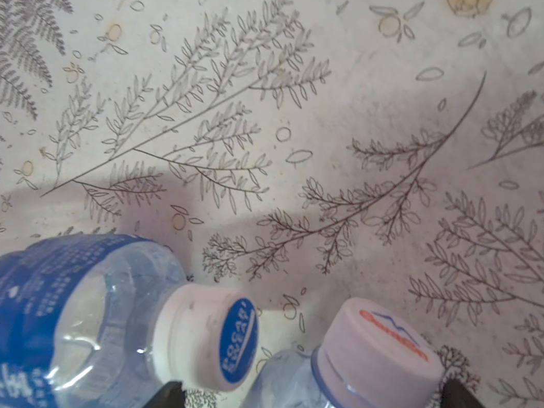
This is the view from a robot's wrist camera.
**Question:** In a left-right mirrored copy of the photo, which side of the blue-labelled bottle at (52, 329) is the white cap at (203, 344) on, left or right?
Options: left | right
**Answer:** left

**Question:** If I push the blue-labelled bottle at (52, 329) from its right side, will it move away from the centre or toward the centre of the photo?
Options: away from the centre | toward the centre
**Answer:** away from the centre

